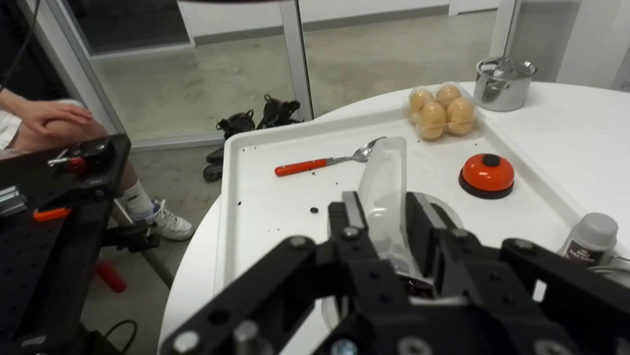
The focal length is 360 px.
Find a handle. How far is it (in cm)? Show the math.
Location: (289, 169)
Opposite edges: (275, 172), (327, 162)
Apparent size = sqrt((327 - 275)^2 + (172 - 162)^2) = 53 px
Actual size: about 8.6 cm
Distance = focal length * actual size / apparent size = 360 * 8.6 / 53 = 58.4 cm
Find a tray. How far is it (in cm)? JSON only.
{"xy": [534, 216], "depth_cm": 46.5}
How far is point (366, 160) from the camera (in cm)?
58.5
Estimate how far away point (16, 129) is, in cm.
90.1
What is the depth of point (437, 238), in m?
0.127
